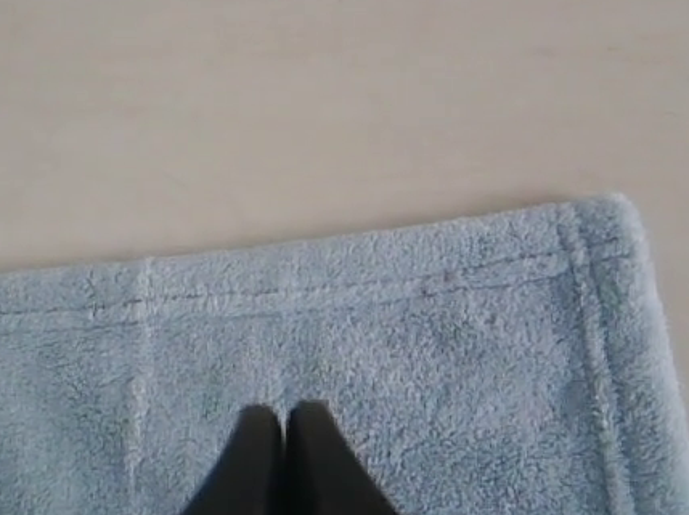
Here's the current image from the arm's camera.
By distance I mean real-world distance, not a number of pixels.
Euclidean the point at (x=440, y=514)–the point at (x=264, y=150): 127 mm
farther item, the point at (x=264, y=150) vs the point at (x=209, y=496): The point at (x=264, y=150)
less depth (the point at (x=585, y=0) vs the point at (x=421, y=494)): The point at (x=421, y=494)
